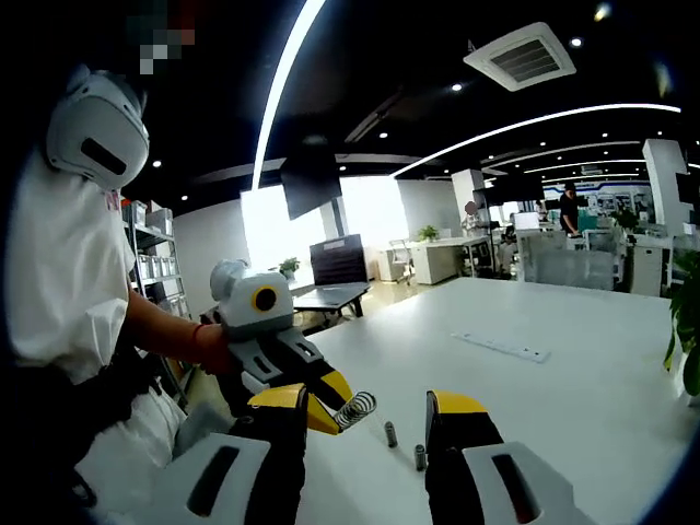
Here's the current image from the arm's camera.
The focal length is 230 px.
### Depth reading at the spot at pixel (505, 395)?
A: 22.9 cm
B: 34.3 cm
B

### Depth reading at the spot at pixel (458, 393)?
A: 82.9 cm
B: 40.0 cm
B

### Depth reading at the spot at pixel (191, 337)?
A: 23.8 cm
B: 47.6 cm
A

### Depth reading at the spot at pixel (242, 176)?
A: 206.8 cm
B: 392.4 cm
B

